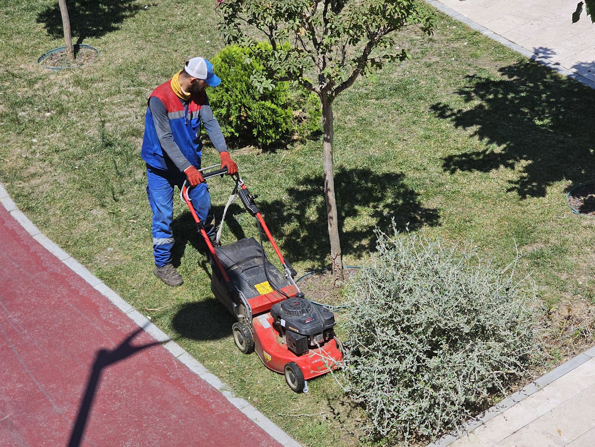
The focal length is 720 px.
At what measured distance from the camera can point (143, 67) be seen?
12.1 metres

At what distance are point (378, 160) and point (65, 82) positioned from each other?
5594mm

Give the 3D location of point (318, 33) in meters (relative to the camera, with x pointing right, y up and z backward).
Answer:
(0.21, 1.91, -7.29)

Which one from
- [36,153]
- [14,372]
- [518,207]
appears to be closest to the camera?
[14,372]

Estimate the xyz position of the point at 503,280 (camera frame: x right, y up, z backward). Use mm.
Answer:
(1755, -483, -6158)

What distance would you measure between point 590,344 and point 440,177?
308 cm

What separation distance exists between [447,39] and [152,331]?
7835 mm

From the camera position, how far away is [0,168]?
386 inches

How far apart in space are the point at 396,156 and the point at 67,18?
6297mm

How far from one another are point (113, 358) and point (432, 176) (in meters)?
4.44

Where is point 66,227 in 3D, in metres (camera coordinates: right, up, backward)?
(-2.77, -0.05, -8.67)

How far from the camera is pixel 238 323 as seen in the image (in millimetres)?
6579

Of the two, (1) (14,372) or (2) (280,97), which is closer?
(1) (14,372)

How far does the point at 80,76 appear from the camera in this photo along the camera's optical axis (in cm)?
1190

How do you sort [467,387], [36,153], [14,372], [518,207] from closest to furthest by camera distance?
[467,387]
[14,372]
[518,207]
[36,153]

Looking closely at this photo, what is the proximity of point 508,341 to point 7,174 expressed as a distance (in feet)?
23.0

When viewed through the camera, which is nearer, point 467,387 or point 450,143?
point 467,387

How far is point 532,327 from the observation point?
6.18 meters

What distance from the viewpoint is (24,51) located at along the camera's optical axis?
12757 millimetres

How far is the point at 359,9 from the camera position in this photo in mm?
6210

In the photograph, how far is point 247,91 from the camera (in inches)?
378

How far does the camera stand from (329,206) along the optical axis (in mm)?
7175

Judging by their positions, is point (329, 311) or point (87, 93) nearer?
point (329, 311)
